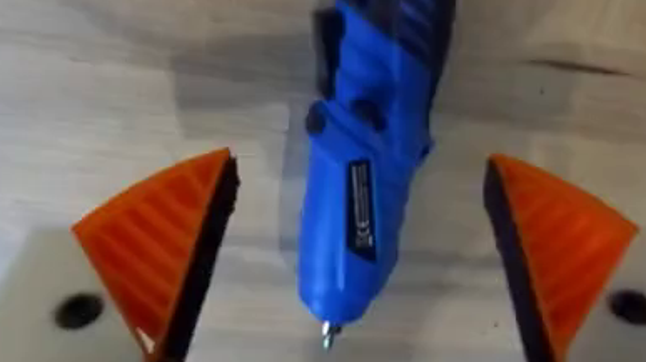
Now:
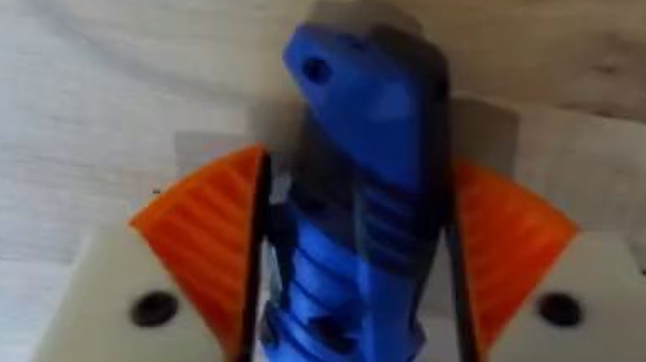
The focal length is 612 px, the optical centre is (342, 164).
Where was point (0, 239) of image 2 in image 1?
[68, 37]
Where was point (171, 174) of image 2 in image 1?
out of view
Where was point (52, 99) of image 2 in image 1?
out of view
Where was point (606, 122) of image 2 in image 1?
out of view
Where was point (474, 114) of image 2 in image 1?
out of view
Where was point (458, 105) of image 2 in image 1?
out of view
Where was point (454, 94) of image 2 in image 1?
out of view
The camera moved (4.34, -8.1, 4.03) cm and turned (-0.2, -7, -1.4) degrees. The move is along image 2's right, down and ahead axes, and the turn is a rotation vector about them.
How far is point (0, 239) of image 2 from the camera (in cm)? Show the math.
Same point in image 1: (68, 37)
Lens distortion: small
Without the rotation = (68, 37) rotated by (0.2, 7, 1.4) degrees = (156, 35)
Parallax in y = 35 - 239 = -204 px
Pixels from centre = 35 - 164 = -129 px
Depth = (focal length * move down - pixels from centre * move ahead) / parallax = (612 * (-8.1) - (-129) * 4.03) / (-204) = (-4957.2 - (-519.87)) / (-204) = -4437.33 / (-204) = 21.8 cm
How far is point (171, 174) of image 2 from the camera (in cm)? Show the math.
Same point in image 1: out of view, so can't triangulate
Estimated depth ~ 20.4 cm
